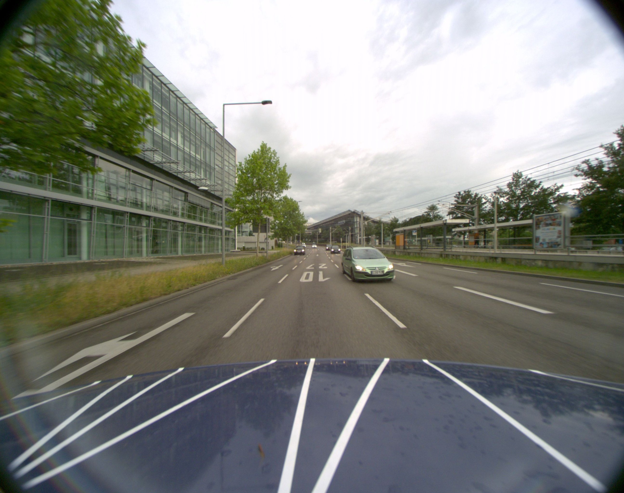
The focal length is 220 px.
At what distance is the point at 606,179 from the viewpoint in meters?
23.0

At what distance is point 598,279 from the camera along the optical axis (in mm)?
8298

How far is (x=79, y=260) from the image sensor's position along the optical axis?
15.6 meters

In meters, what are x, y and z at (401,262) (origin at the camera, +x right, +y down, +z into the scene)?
(8.20, 1.23, 20.34)

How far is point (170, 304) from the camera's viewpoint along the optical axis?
7.07m

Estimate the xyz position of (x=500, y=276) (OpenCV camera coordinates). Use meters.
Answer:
(9.05, 1.34, 10.57)

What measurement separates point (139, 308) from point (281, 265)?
14.0 metres

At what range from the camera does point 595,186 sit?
25.0 m

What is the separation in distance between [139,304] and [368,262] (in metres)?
8.67

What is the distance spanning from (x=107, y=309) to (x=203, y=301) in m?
2.36

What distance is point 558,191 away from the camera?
3147 cm

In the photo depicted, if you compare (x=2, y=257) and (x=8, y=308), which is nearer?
(x=8, y=308)

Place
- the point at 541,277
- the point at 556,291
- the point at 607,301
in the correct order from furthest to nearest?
the point at 541,277
the point at 556,291
the point at 607,301

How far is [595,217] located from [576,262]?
26.3m

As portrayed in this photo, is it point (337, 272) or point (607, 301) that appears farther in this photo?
point (337, 272)

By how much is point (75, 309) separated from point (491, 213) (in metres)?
49.4

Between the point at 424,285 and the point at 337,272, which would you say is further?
the point at 337,272

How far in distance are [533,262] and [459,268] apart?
340 cm

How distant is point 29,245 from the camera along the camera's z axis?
13.0m

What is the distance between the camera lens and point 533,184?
33.9 metres

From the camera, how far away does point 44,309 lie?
15.3 ft

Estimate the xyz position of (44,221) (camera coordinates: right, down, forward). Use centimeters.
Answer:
(-1583, -163, 1292)

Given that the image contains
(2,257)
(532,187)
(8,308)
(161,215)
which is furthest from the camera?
(532,187)
